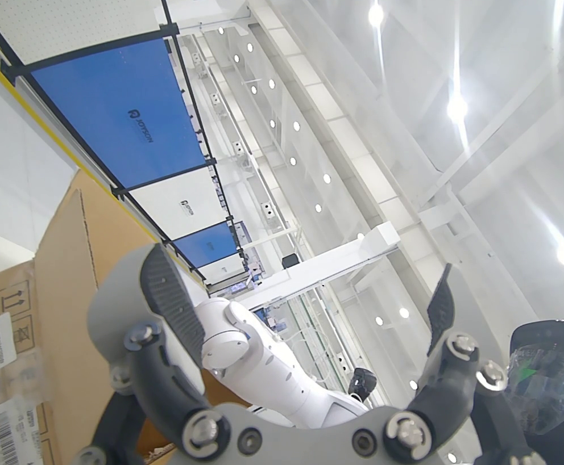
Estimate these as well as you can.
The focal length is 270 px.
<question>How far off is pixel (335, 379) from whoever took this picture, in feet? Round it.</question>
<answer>Pixel (335, 379) sits about 24ft away.</answer>
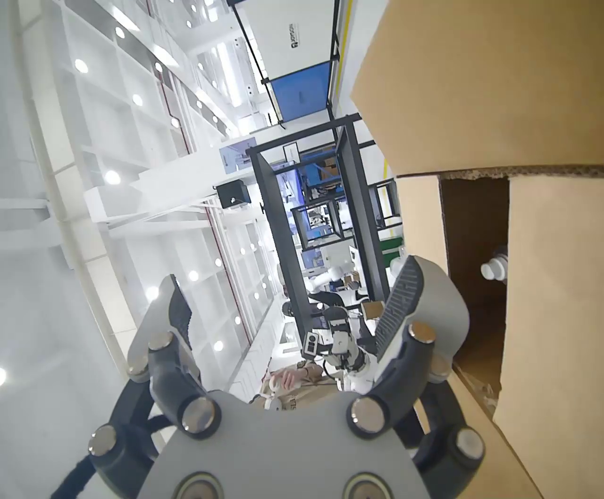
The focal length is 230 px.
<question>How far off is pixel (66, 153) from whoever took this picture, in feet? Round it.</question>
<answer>Pixel (66, 153) sits about 8ft away.</answer>
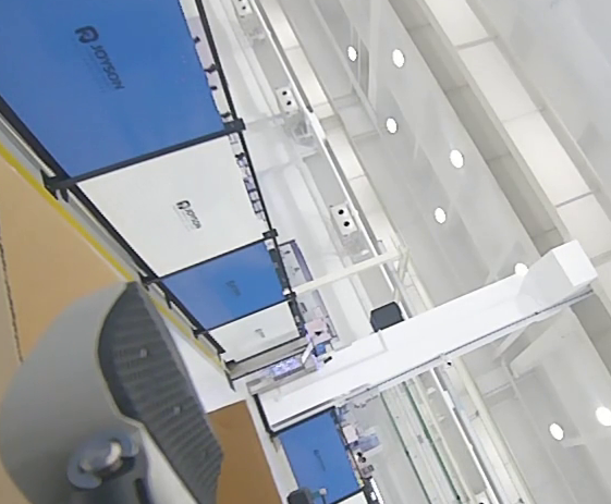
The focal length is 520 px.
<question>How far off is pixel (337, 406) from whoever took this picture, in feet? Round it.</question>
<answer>Pixel (337, 406) sits about 22ft away.</answer>
